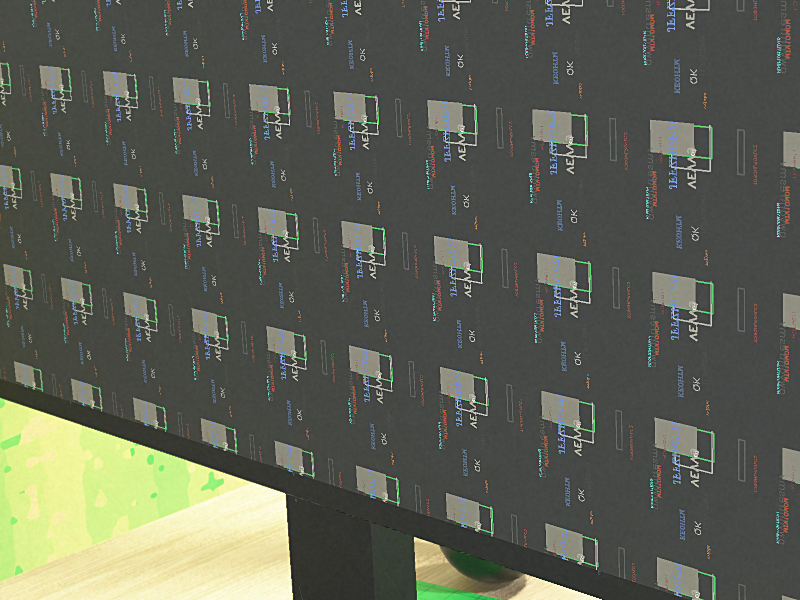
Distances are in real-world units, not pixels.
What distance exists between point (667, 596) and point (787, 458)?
80 mm

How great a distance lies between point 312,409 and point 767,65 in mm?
274

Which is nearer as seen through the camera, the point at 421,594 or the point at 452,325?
the point at 452,325

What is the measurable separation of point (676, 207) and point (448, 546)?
7.40 inches

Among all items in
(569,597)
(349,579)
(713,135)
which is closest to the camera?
(713,135)

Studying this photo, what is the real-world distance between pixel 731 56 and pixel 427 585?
52.4cm

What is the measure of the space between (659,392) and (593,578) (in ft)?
0.274

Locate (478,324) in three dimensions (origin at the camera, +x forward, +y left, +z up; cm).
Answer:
(66.0, -2.9, -0.9)

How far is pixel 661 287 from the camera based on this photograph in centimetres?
59.3

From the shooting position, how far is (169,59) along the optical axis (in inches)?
29.97

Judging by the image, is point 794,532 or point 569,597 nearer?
point 794,532

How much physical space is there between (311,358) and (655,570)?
7.24 inches

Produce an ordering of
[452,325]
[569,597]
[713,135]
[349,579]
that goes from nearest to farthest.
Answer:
[713,135] < [452,325] < [349,579] < [569,597]

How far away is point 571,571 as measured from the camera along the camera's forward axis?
2.141ft

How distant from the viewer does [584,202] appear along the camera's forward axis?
2.000 feet

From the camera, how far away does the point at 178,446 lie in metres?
0.819

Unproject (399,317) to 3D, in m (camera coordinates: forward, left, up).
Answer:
(0.690, 0.000, -0.007)

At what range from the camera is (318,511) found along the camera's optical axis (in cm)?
76.9

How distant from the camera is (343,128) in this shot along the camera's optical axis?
690mm

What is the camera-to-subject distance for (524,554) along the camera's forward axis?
0.669 m

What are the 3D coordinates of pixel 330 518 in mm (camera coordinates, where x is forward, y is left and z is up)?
(764, 30, -95)

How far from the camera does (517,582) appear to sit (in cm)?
101.0

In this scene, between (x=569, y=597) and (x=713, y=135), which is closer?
(x=713, y=135)
